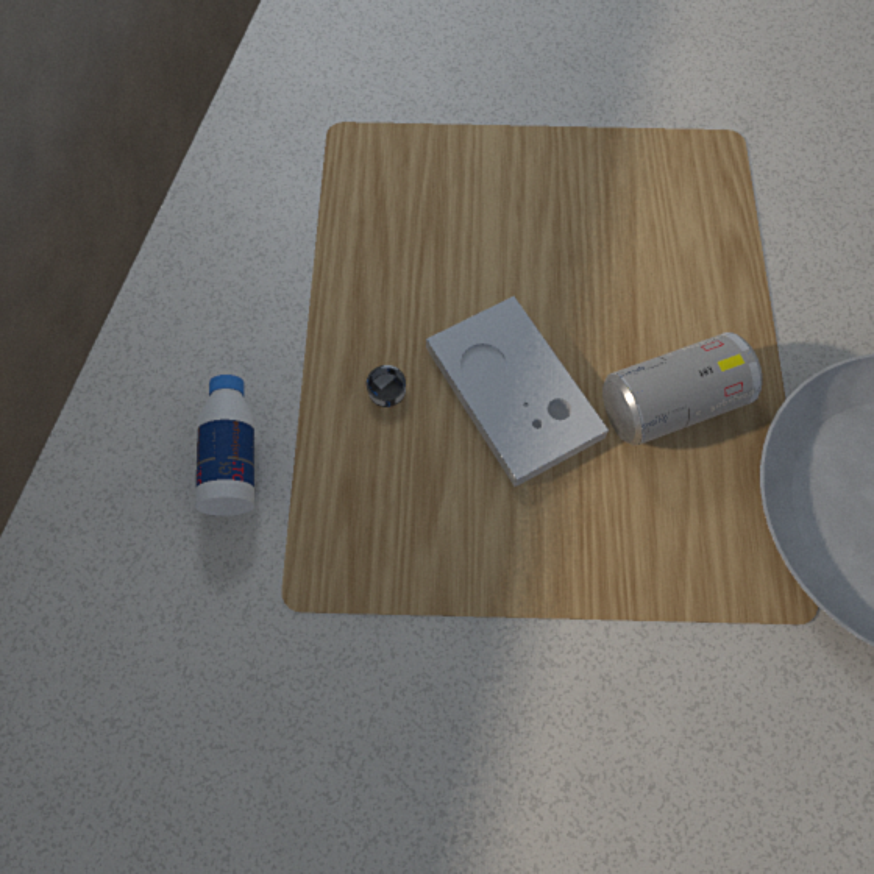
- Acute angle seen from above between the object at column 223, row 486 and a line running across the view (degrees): 85
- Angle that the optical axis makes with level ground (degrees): 67
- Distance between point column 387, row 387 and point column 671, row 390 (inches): 9.9
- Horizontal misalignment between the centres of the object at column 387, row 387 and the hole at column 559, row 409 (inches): 6.2
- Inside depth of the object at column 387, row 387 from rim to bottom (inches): 0.5
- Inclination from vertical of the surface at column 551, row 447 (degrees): 90
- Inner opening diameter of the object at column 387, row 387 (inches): 1.2
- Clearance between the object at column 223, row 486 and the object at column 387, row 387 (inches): 4.0
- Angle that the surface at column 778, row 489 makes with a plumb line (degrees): 59
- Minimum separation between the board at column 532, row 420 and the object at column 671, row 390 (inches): 0.4
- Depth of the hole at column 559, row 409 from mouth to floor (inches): 0.5
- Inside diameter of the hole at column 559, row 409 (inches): 0.8
